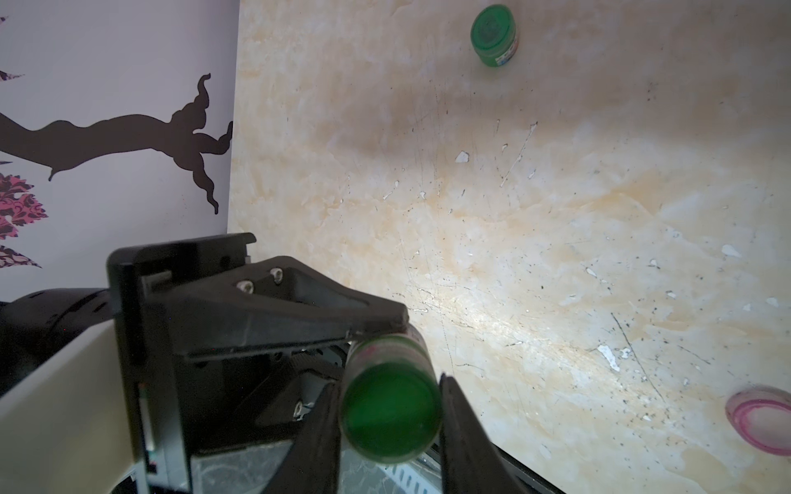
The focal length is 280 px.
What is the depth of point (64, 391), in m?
0.079
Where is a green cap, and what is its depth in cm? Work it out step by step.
Location: (391, 407)
Edges: (390, 362), (390, 463)
Size in the image = 463 - 362 = 101 px
True size ≈ 3.1 cm
Distance = focal length × true size / size in the image = 280 × 3.1 / 101 = 8.6 cm
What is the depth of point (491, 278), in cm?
27.7
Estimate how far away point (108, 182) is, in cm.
44.6
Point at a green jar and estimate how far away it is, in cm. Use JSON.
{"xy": [492, 33], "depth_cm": 22.6}
